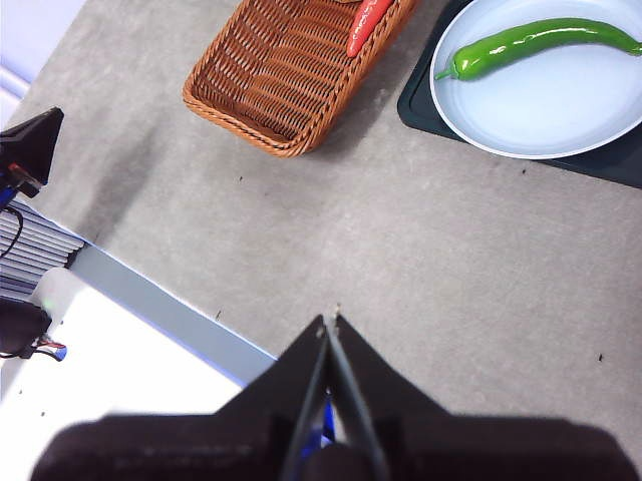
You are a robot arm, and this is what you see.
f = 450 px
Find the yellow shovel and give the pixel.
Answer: not visible
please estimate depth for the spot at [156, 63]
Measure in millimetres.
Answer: roughly 643 millimetres
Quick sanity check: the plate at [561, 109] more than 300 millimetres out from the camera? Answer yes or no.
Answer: yes
